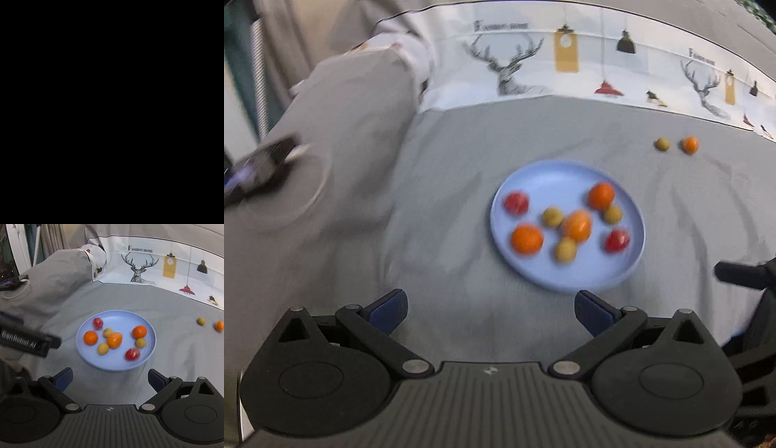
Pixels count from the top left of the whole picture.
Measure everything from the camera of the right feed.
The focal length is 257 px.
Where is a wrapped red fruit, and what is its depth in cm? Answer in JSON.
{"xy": [515, 203], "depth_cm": 32.0}
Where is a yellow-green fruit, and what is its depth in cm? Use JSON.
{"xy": [662, 144], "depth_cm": 40.5}
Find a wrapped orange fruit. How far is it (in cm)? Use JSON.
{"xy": [576, 225], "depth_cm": 29.0}
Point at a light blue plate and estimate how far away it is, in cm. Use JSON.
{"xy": [568, 279], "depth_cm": 28.3}
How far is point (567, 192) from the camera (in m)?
0.35
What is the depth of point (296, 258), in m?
0.16
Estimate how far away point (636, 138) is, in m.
0.43
